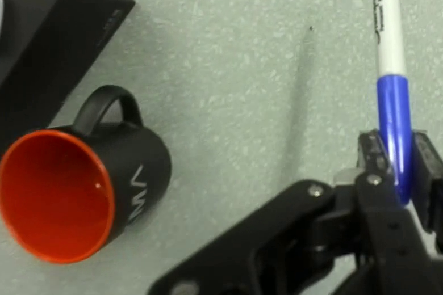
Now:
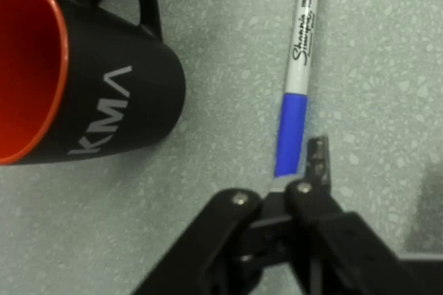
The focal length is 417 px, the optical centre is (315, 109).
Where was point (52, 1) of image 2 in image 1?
[83, 143]
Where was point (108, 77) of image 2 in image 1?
[133, 181]
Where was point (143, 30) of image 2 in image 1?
[129, 126]
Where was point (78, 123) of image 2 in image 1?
[124, 217]
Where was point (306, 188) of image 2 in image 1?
on the gripper
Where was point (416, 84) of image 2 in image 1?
[337, 128]
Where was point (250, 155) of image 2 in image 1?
[234, 193]
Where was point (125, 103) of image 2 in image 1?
[145, 191]
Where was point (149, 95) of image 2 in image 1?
[155, 176]
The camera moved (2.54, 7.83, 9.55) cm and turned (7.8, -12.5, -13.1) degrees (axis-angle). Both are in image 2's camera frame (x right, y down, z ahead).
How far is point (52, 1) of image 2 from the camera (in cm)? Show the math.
Match in image 1: (83, 143)
Lens distortion: small
Without the rotation = (83, 143) rotated by (-7.8, 12.5, 13.1) degrees = (181, 155)
Shift in y = 155 - 1 = 154 px
Pixels from centre = 155 - 109 = 46 px
Depth = (focal length * move down - pixels from centre * move ahead) / shift = (417 * 7.83 - 46 * 9.55) / 154 = (3265.11 - 439.3) / 154 = 2825.81 / 154 = 18.3 cm
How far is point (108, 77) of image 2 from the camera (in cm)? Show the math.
Match in image 1: (133, 181)
Lens distortion: small
Without the rotation = (133, 181) rotated by (-7.8, 12.5, 13.1) degrees = (213, 202)
Shift in y = 202 - 77 = 125 px
Pixels from centre = 202 - 109 = 93 px
Depth = (focal length * move down - pixels from centre * move ahead) / shift = (417 * 7.83 - 93 * 9.55) / 125 = (3265.11 - 888.15) / 125 = 2376.96 / 125 = 19.0 cm
